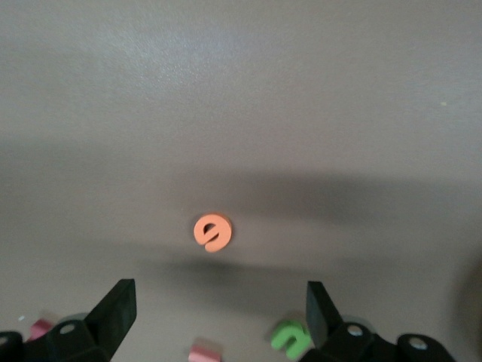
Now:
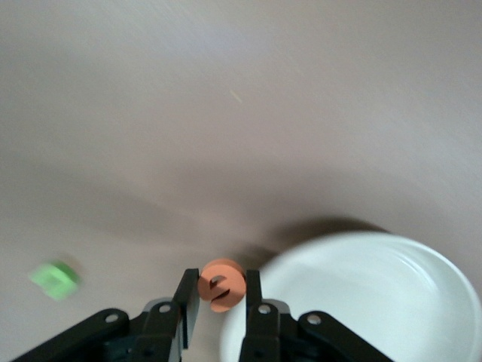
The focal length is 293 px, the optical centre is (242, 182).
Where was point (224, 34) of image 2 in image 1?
[413, 44]
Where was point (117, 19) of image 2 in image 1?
[305, 64]
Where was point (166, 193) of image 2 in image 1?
[382, 219]
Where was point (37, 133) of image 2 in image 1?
[246, 195]
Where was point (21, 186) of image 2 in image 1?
[238, 252]
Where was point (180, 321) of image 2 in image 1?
on the gripper
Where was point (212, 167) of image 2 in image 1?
[425, 179]
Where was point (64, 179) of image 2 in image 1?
[278, 233]
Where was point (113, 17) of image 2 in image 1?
[301, 63]
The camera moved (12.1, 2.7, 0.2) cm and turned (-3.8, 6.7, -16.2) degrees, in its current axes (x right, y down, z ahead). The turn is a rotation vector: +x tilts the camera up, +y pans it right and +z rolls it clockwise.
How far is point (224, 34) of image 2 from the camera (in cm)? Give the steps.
In image 1: (413, 44)
Lens distortion: small
Without the rotation = (413, 44) rotated by (3.8, -6.7, 16.2) degrees = (406, 77)
Shift in x = 406 - 224 = 182 px
Pixels from centre = 406 - 242 = 164 px
Depth = (focal length * move right - pixels from centre * move ahead) / shift = (293 * 12.1 - 164 * 0.2) / 182 = (3545.3 - 32.8) / 182 = 3512.5 / 182 = 19.3 cm
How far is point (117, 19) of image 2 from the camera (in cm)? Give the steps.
In image 1: (305, 64)
Lens distortion: small
Without the rotation = (305, 64) rotated by (3.8, -6.7, 16.2) degrees = (304, 62)
Shift in x = 304 - 117 = 187 px
Pixels from centre = 304 - 242 = 62 px
Depth = (focal length * move right - pixels from centre * move ahead) / shift = (293 * 12.1 - 62 * 0.2) / 187 = (3545.3 - 12.4) / 187 = 3532.9 / 187 = 18.9 cm
